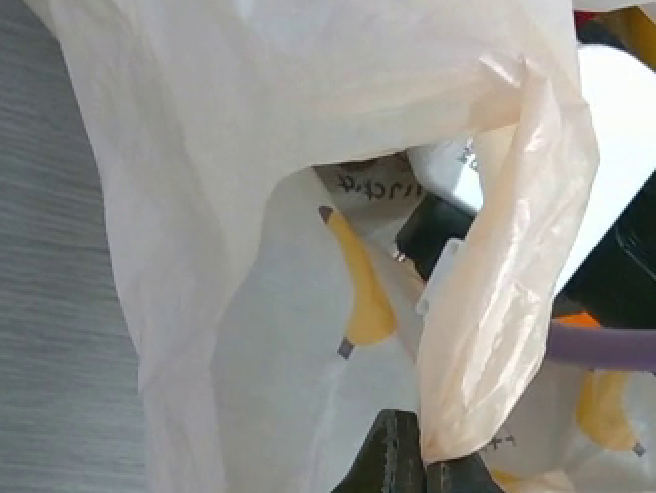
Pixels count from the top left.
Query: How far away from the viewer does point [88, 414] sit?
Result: Looking through the camera, point [88, 414] is about 13.3 in away.
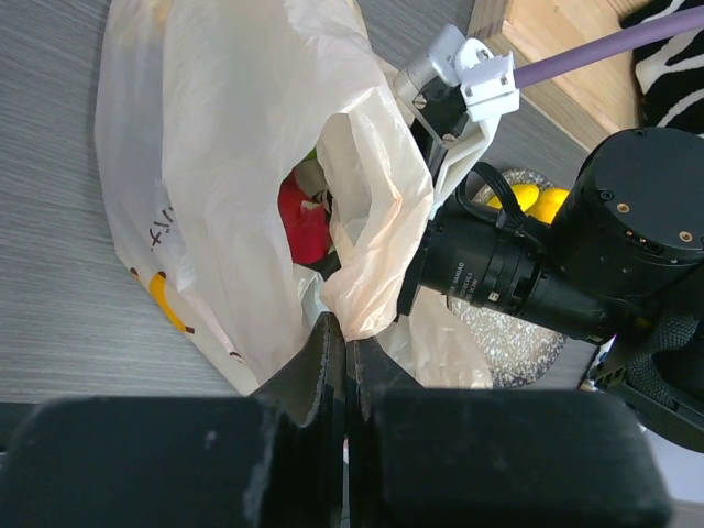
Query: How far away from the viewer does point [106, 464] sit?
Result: Looking through the camera, point [106, 464] is about 1.2 in away.
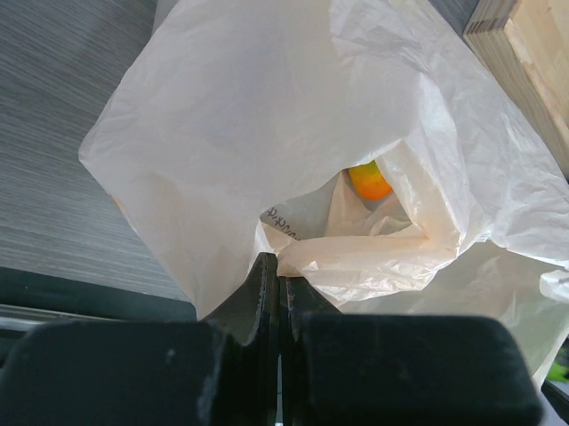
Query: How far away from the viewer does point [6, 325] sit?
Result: Looking through the camera, point [6, 325] is about 10.8 in away.
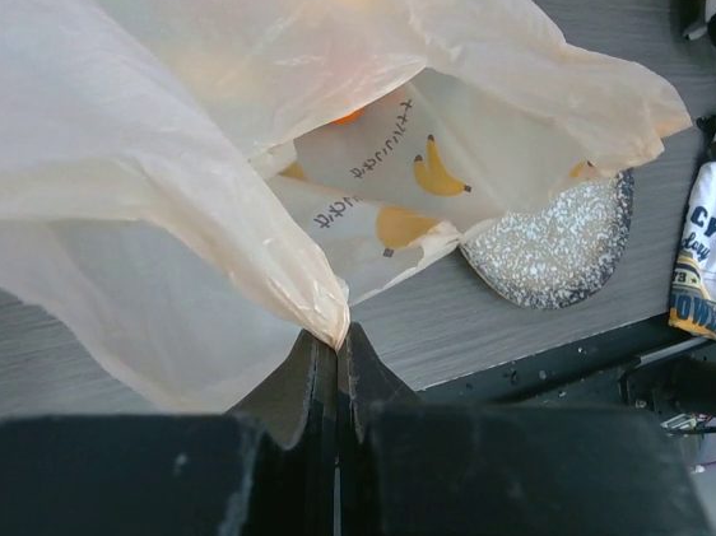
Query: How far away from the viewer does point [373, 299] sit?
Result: Looking through the camera, point [373, 299] is about 17.1 in away.
